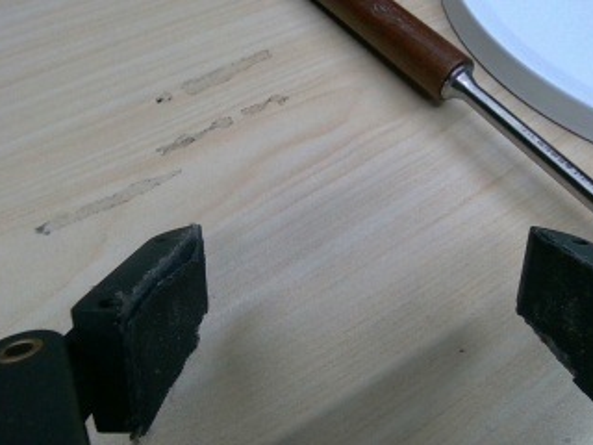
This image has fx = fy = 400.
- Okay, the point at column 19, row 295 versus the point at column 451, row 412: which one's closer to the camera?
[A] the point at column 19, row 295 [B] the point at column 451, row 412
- [B]
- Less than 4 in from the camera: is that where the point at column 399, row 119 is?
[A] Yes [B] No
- [B]
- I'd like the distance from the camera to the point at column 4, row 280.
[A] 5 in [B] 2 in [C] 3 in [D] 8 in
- [A]
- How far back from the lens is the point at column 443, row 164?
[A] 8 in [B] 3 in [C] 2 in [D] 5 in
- [D]
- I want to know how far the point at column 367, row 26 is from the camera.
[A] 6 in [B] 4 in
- [A]
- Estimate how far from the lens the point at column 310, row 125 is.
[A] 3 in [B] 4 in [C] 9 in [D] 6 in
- [D]
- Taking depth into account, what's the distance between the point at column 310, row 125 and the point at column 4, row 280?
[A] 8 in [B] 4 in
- [B]
